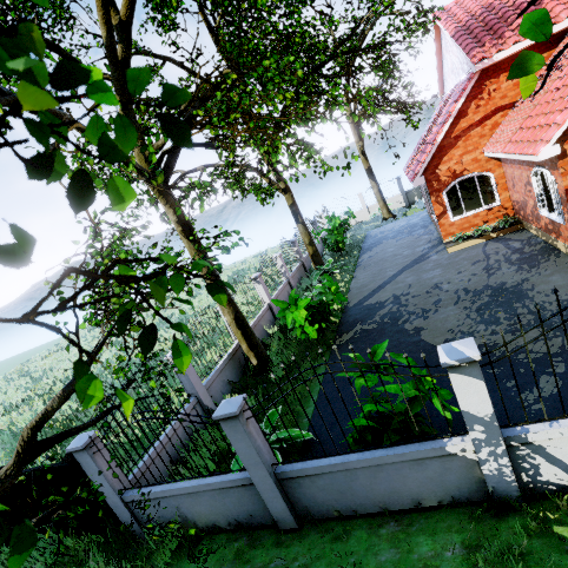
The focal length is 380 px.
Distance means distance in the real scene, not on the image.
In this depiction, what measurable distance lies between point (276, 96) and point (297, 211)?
12731 millimetres

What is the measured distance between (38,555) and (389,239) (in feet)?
69.6

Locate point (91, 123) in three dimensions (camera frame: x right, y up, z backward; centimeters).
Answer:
(-34, 28, -70)

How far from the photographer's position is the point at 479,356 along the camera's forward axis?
4163mm

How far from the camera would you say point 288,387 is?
10.7m

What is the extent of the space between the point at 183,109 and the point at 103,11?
2480 mm

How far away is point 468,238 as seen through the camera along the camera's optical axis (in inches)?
630

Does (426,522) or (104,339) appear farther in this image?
(426,522)

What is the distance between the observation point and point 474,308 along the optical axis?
418 inches

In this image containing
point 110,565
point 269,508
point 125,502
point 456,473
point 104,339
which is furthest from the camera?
point 125,502

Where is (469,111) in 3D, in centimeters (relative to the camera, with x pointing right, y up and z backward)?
(730, 672, -1516)

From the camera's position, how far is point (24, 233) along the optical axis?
1.74ft

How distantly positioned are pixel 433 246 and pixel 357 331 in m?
7.90

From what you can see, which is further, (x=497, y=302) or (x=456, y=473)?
(x=497, y=302)

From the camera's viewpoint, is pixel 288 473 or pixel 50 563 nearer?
pixel 288 473

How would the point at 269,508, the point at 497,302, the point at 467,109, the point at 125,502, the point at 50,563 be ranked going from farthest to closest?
the point at 467,109 → the point at 497,302 → the point at 50,563 → the point at 125,502 → the point at 269,508

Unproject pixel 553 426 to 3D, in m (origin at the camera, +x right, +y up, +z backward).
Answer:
(3.26, -1.73, -4.40)

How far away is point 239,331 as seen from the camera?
11.7 m

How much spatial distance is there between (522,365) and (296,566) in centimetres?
575

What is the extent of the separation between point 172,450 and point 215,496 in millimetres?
2715

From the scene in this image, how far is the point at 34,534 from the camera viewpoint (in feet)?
2.02

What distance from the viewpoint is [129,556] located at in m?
6.85

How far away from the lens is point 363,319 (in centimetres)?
1323
